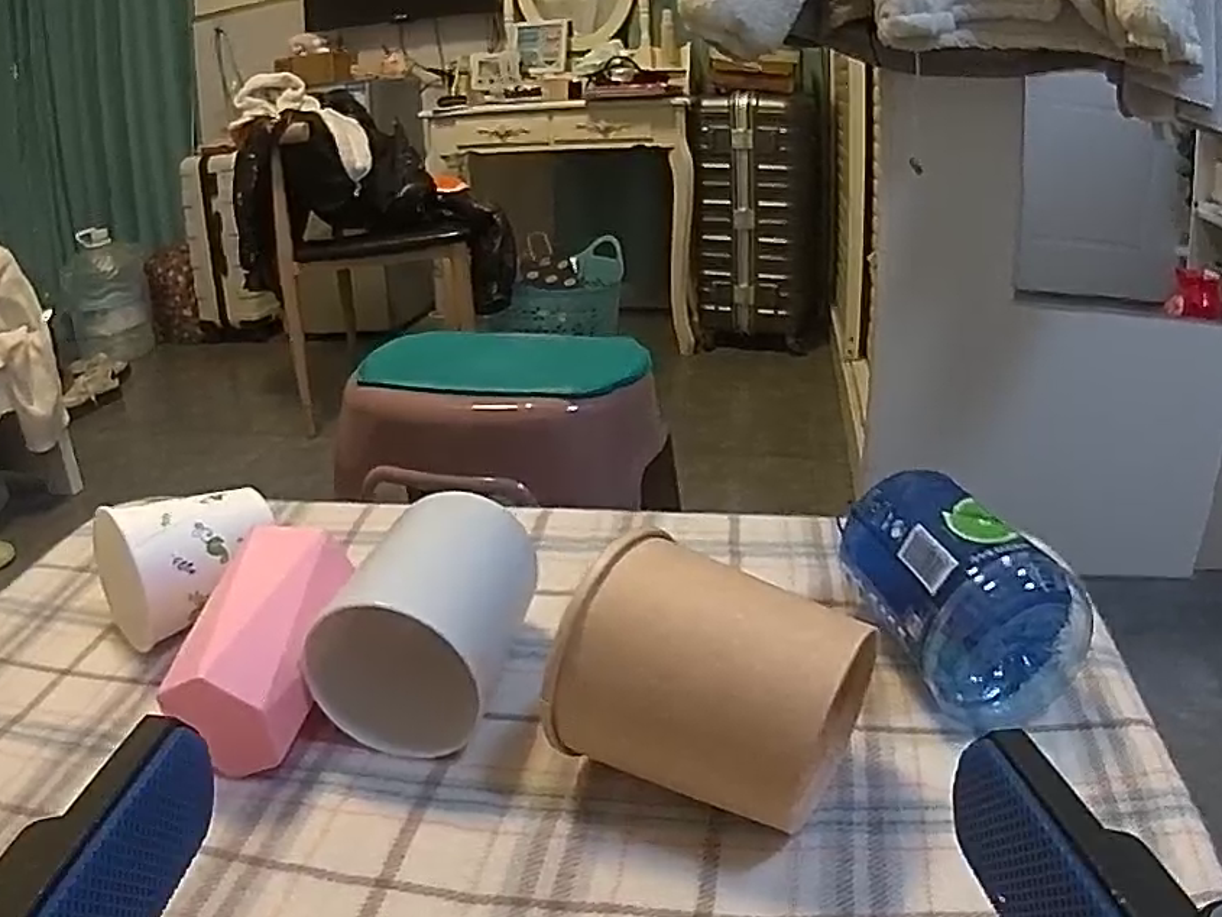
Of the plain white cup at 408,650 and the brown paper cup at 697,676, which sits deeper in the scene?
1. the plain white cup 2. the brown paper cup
1

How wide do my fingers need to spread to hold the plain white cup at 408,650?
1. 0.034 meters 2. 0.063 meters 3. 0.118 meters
2

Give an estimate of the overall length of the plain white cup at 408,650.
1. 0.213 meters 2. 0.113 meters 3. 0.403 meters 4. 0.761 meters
2

